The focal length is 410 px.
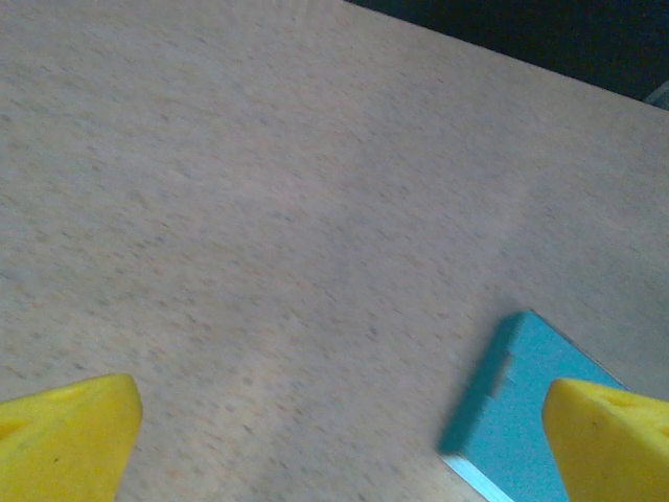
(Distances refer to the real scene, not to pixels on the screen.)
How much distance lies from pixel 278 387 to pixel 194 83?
0.265m

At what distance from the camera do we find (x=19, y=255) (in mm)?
244

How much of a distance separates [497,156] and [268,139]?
25.1 cm

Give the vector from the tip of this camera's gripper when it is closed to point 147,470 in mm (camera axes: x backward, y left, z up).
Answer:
(-122, 101, -83)

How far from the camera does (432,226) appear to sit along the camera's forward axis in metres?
0.361

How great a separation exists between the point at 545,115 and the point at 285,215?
38.8cm

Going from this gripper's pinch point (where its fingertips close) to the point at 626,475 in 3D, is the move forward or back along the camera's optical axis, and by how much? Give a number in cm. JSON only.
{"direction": "back", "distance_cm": 2.6}

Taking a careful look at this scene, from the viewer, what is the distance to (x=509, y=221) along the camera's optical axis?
397mm

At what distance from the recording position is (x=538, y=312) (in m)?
0.354

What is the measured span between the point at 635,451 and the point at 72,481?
97 millimetres

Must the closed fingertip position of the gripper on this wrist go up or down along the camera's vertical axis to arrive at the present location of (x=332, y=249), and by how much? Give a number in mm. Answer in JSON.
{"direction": "up", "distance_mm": 35}

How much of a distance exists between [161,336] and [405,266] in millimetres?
188

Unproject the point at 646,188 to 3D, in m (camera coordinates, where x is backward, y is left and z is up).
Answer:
(-0.507, -0.393, 0.078)

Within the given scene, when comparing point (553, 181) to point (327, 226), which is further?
point (553, 181)

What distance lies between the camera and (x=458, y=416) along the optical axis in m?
0.279

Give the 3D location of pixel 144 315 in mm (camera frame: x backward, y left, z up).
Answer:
(-251, 118, -40)

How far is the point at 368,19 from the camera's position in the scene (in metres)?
0.484

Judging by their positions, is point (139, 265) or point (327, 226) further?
point (327, 226)

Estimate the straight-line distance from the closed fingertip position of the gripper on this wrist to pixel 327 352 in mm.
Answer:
188

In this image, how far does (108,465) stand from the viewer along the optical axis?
0.272ft

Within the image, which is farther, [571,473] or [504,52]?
[504,52]

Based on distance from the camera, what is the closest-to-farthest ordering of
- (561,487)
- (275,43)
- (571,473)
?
(571,473), (561,487), (275,43)

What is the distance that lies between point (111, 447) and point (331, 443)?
18.9 centimetres

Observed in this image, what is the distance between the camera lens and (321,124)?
14.82 inches

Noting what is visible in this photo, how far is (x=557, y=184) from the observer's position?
451 mm

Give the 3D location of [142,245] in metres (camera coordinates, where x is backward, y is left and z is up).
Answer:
(-0.271, 0.128, 0.003)

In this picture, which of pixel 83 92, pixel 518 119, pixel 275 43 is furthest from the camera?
pixel 518 119
